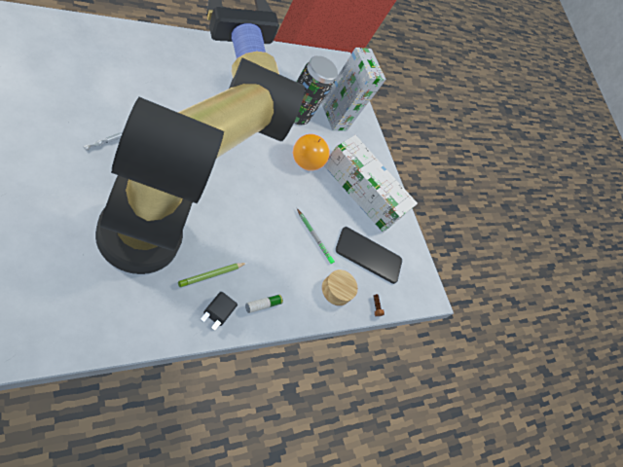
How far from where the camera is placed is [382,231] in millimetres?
1126

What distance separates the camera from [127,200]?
0.752 meters

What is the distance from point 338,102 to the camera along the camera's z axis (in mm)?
1184

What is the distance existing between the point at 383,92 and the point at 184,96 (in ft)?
6.391

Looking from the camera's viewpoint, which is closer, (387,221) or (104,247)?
(104,247)

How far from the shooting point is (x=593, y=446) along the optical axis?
228.3 cm

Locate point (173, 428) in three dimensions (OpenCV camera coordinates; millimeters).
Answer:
(-415, 588, 1610)

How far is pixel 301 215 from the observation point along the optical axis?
104.7 cm

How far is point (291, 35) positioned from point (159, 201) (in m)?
1.670

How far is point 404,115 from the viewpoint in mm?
2840

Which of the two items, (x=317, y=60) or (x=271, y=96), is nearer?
(x=271, y=96)

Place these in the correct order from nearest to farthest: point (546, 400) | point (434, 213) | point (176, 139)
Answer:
point (176, 139) → point (546, 400) → point (434, 213)

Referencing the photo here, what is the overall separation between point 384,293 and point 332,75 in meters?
0.448

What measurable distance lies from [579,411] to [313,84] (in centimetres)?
204.4

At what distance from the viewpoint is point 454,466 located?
195.2 cm

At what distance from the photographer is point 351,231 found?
108.3 cm

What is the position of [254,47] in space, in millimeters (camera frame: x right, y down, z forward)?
(-96, -314, 900)
